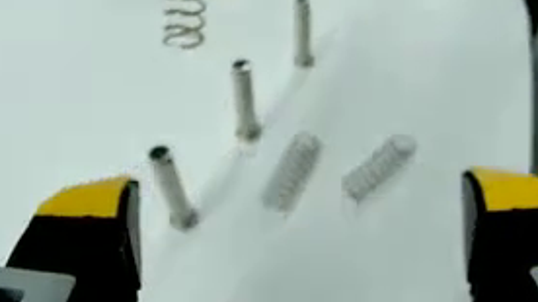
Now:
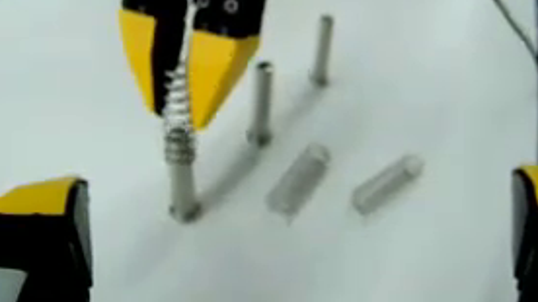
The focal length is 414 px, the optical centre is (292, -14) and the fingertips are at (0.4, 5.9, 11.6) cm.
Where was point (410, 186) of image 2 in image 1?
[403, 165]
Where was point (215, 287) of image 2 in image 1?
[219, 291]
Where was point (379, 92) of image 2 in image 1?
[367, 63]
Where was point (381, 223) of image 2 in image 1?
[375, 209]
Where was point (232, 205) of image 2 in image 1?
[227, 207]
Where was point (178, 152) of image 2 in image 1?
[167, 165]
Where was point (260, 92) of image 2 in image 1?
[243, 90]
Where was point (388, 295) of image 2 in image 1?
[387, 283]
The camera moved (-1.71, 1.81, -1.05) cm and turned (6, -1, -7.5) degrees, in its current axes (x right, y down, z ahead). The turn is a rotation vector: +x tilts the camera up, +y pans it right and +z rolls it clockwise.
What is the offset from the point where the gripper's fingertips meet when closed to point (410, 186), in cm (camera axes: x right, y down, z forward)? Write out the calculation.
Match in image 1: (403, 165)
Lens distortion: too large to triangulate
Estimated depth ≈ 23.0 cm
Right of the camera ≈ 7.3 cm
Down from the camera ≈ 12.5 cm
Offset = (right, down, depth) - fingertips = (7.3, 12.5, 23.0) - (0.4, 5.9, 11.6) = (6.9, 6.6, 11.4) cm
Between the fingers? no
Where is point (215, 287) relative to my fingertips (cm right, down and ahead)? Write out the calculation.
Match in image 1: (219, 291)
Lens distortion: too large to triangulate
Estimated depth ≈ 15.3 cm
Right of the camera ≈ -3.6 cm
Down from the camera ≈ 14.0 cm
Offset = (right, down, depth) - fingertips = (-3.6, 14.0, 15.3) - (0.4, 5.9, 11.6) = (-4.0, 8.1, 3.7) cm
Between the fingers? no
